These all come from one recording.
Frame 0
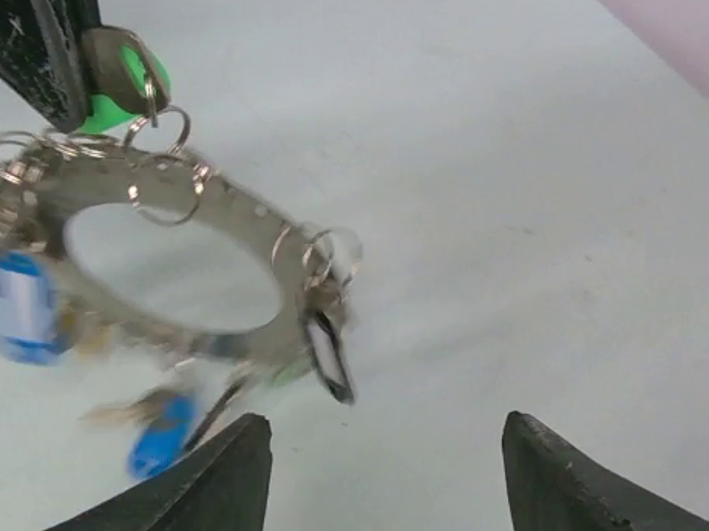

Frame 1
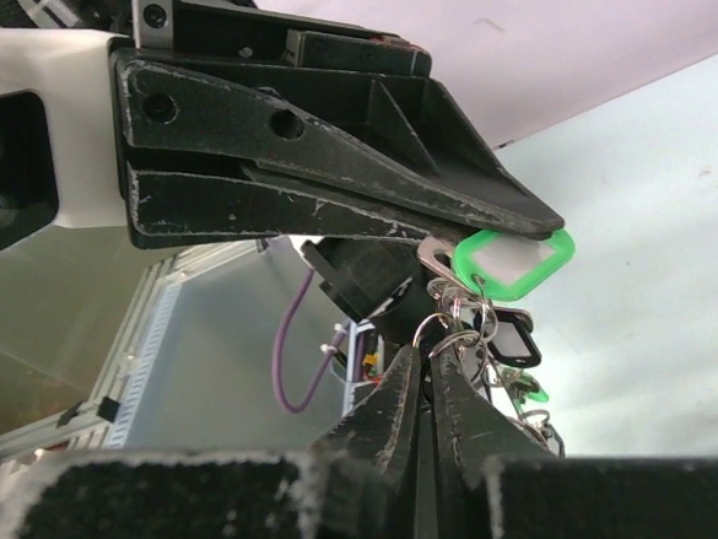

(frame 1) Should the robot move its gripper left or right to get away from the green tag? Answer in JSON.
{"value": "left"}
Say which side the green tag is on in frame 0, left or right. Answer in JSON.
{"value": "left"}
